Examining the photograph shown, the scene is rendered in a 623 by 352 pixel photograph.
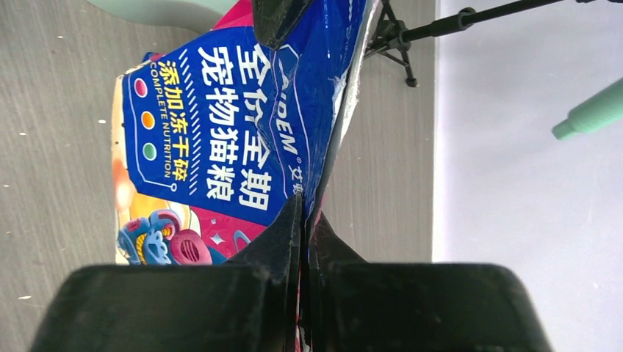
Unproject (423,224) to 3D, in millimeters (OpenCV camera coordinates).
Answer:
(214, 92, 617)

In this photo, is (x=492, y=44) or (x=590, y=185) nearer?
(x=590, y=185)

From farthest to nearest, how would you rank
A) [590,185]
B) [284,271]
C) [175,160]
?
[590,185], [175,160], [284,271]

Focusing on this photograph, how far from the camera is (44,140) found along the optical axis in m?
0.296

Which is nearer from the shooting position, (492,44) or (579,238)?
(579,238)

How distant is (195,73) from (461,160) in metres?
0.533

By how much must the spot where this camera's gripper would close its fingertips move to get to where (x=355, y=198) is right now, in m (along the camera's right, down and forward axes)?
(0.070, 0.018, 0.364)

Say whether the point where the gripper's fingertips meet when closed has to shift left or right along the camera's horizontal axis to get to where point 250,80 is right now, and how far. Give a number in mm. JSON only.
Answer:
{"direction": "left", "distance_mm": 27}

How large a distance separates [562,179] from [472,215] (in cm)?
15.9

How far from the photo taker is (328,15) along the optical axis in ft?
0.332

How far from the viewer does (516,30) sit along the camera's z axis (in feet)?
1.560

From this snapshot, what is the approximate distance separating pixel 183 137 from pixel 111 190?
206mm

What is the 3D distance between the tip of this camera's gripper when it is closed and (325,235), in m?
0.046

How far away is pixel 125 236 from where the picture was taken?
0.227 meters

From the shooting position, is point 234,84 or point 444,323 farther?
point 234,84

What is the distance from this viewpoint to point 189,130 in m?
0.180

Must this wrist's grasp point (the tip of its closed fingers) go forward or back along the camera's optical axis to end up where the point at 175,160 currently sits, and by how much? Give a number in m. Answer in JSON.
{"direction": "forward", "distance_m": 0.040}

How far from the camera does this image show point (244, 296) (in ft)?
0.117

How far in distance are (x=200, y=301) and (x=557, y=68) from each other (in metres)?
0.567

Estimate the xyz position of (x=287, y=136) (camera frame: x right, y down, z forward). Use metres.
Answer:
(-0.011, -0.017, 0.134)

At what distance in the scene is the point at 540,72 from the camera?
1.506 ft

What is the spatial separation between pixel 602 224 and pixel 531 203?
0.288ft

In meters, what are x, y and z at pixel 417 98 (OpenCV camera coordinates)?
(0.182, -0.137, 0.554)

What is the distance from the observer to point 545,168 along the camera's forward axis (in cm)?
47.4

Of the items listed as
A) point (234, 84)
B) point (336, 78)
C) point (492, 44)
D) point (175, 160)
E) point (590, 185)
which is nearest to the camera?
point (336, 78)

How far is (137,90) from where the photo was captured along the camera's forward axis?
193 mm

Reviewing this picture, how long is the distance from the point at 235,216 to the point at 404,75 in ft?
1.475
